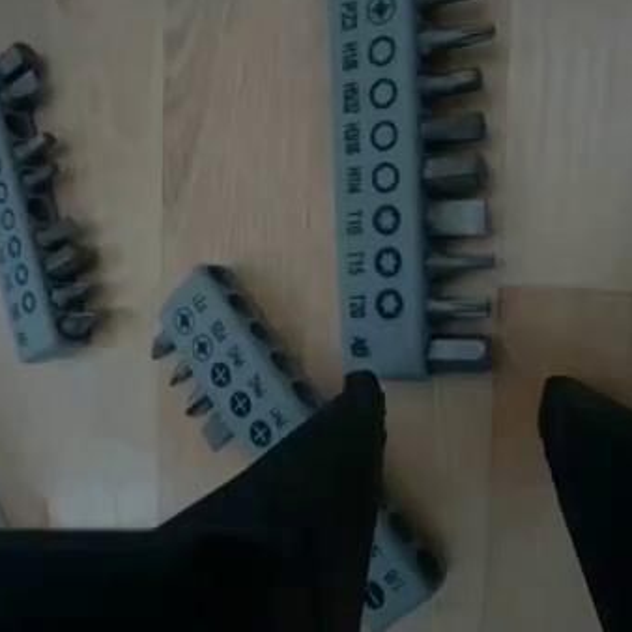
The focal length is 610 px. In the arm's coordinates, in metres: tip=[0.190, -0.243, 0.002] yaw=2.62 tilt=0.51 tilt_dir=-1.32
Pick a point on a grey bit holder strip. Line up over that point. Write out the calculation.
Grey bit holder strip: pixel (38, 257)
Spot straight below the gripper: (476, 398)
Offset right in the image ~ -0.118 m
Offset up in the image ~ 0.033 m
Image right, in the arm's axes = (cos(yaw), sin(yaw)) = (cos(2.62), sin(2.62)) = (-0.867, 0.498)
Image up, in the arm's axes = (-sin(yaw), cos(yaw)) = (-0.498, -0.867)
Move = offset right * image right + offset up * image up = -0.118 * (-0.867, 0.498) + 0.033 * (-0.498, -0.867) = (0.086, -0.087) m
Goal = tip + move = (0.190, -0.243) + (0.086, -0.087) = (0.276, -0.330) m
Distance to move = sqrt(0.086**2 + (-0.087)**2) = 0.122 m
Lined up already (within 0.02 m)? 0.122 >= 0.02, so no
